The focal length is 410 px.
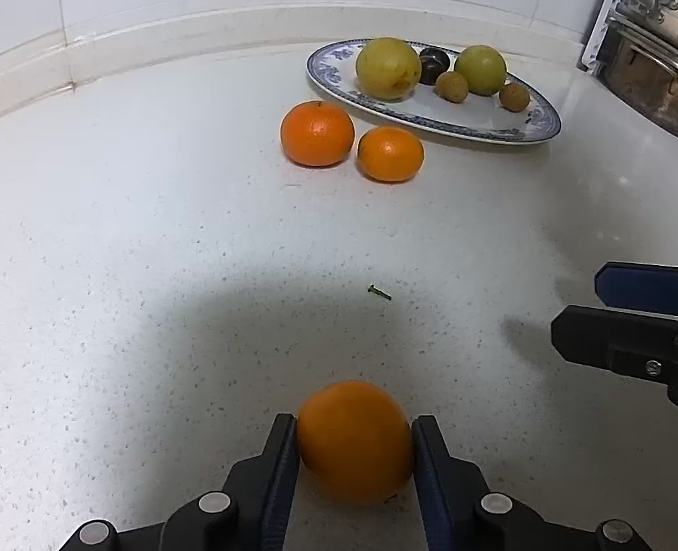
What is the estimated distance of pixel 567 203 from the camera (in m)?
0.234

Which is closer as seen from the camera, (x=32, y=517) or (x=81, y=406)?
(x=32, y=517)

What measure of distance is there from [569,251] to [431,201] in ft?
0.269

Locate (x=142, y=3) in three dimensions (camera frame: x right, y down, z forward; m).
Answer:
(-0.187, -0.265, 0.295)

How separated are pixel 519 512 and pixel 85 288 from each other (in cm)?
17.6

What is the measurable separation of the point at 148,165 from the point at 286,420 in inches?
7.10

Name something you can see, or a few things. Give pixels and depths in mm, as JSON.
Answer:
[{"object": "white counter", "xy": [92, 303], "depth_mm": 150}]

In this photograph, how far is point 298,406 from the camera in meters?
0.130

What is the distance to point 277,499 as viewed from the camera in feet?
0.255

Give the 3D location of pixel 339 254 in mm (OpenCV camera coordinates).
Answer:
(0, -9, 179)

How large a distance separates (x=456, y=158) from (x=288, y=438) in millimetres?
209

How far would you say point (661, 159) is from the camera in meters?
0.344

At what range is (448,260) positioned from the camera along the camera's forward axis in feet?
0.601

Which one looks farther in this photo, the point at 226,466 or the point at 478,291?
the point at 478,291

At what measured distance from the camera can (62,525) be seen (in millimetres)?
90

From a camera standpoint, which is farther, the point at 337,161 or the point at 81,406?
the point at 337,161

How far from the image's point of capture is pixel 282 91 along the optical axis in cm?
29.4

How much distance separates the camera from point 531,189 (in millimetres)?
237
